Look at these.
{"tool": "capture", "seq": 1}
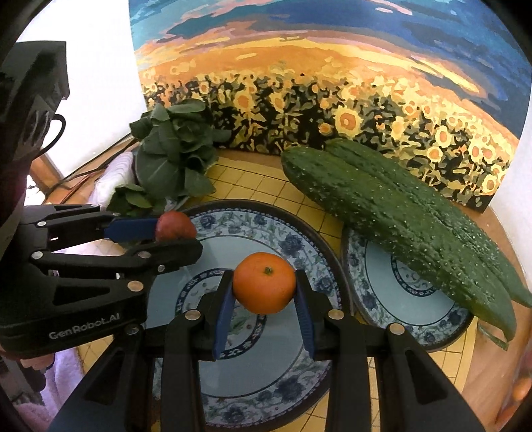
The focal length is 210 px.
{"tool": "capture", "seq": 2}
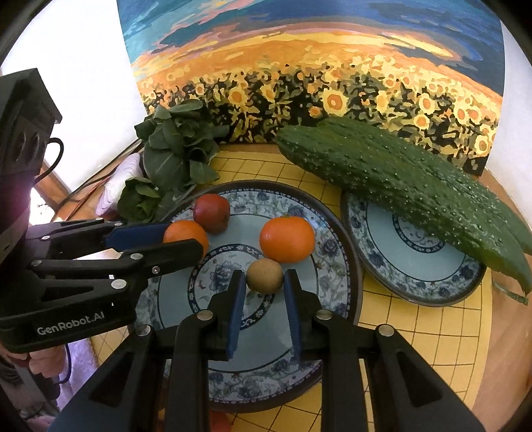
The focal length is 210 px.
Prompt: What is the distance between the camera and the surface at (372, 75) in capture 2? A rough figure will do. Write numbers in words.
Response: Fifteen centimetres.

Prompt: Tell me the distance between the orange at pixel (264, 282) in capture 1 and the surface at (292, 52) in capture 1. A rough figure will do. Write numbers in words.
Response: Nineteen centimetres.

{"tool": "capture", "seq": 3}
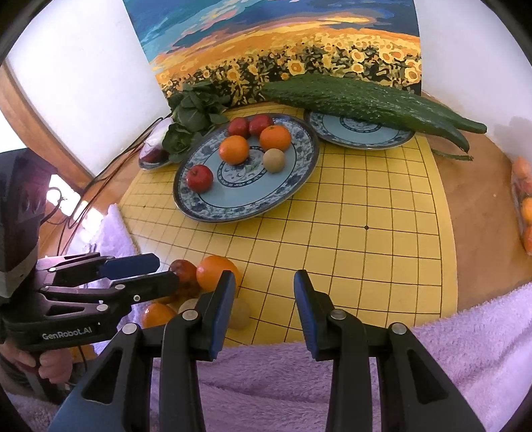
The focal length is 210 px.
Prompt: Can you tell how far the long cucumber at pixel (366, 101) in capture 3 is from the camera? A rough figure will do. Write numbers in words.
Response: Eighteen centimetres.

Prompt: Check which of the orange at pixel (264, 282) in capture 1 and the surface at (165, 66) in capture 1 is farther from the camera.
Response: The surface at (165, 66) in capture 1.

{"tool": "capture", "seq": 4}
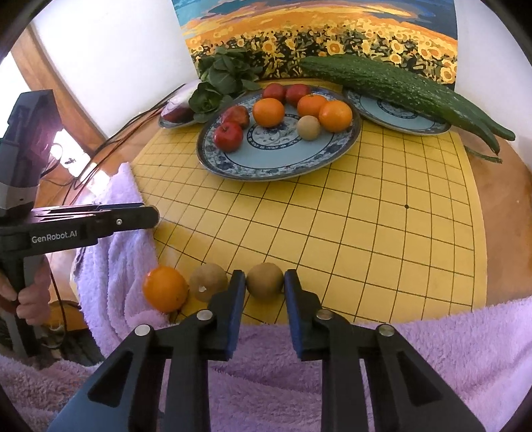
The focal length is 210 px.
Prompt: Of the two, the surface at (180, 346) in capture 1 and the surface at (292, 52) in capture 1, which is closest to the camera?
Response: The surface at (180, 346) in capture 1.

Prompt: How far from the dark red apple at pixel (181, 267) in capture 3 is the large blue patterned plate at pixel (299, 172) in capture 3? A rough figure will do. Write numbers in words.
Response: Fourteen centimetres.

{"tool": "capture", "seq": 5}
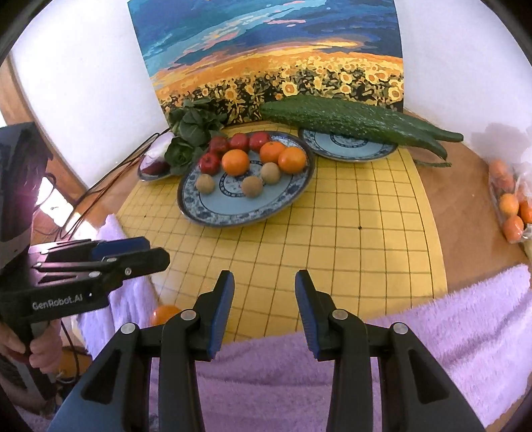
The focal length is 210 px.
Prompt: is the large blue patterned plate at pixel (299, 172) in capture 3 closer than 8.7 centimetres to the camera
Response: No.

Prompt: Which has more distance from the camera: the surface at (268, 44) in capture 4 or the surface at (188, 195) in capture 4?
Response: The surface at (268, 44) in capture 4.

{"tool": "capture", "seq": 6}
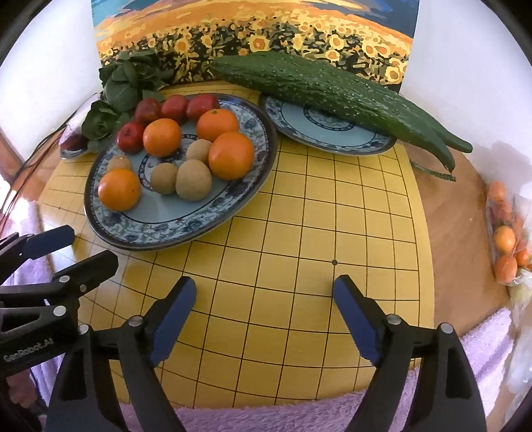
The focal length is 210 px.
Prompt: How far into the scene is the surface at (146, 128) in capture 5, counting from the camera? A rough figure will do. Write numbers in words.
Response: Forty-four centimetres.

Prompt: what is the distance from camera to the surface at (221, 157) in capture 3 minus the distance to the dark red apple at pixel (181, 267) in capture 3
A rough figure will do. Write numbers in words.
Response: Seven centimetres.

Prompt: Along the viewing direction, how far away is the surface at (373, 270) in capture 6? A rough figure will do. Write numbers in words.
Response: Twelve centimetres.

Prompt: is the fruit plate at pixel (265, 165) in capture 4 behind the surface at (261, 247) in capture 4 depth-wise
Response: Yes.

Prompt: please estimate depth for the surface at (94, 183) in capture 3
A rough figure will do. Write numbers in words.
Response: Forty-three centimetres.

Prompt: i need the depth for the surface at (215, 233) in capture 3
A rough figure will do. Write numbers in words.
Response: Twenty centimetres.

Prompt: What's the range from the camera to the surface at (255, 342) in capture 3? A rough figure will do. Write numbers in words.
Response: Thirteen centimetres.

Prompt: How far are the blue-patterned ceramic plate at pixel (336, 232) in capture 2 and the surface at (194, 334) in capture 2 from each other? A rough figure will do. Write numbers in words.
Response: Eleven centimetres.

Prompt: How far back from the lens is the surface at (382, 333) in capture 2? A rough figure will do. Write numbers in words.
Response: Six centimetres.

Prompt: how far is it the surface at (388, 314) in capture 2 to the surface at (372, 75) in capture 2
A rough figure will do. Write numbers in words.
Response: Twenty-one centimetres.

